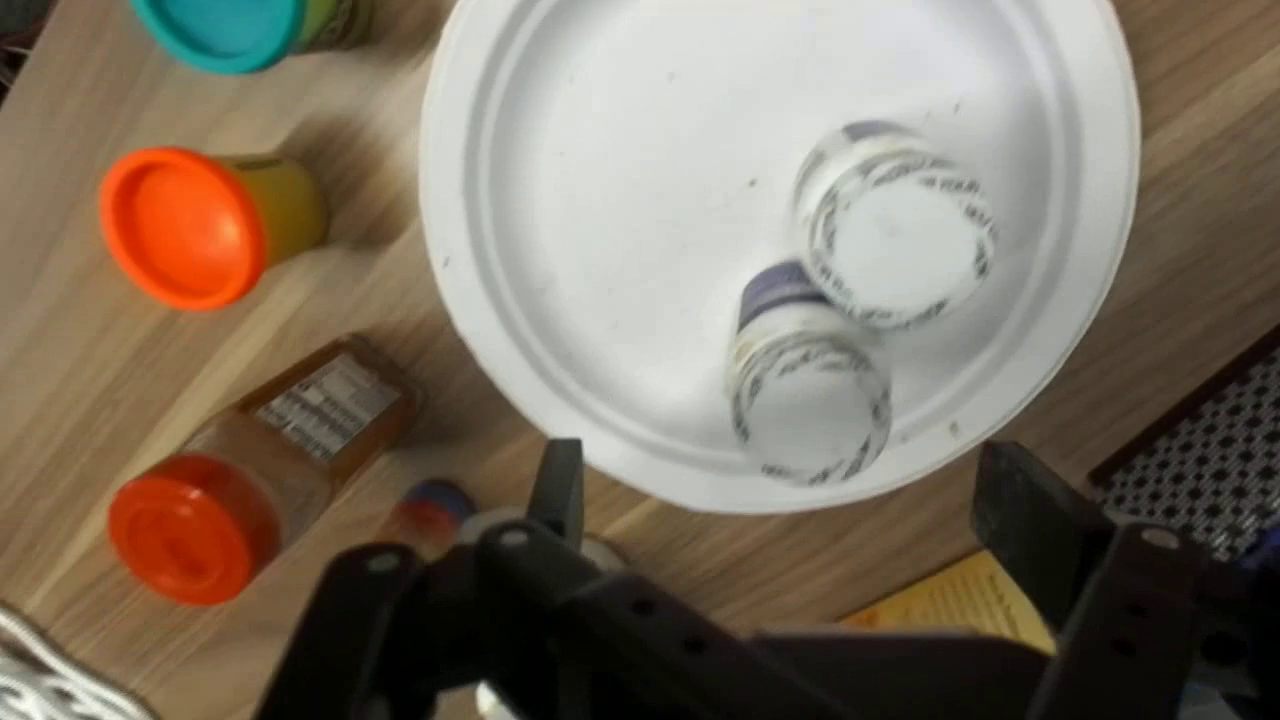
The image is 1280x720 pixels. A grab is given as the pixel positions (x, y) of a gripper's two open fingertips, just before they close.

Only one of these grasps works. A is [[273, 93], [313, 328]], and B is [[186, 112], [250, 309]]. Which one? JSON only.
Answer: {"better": "B", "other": "blocked"}

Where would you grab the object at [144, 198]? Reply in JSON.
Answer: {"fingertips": [[192, 105], [286, 312]]}

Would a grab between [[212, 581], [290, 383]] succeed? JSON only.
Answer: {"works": true}

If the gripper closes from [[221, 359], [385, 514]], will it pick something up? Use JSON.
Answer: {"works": false, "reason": "slips"}

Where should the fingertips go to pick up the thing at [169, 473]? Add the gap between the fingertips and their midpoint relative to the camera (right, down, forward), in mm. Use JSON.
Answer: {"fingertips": [[167, 410], [321, 561]], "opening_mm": 66, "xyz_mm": [-126, 39, 232]}

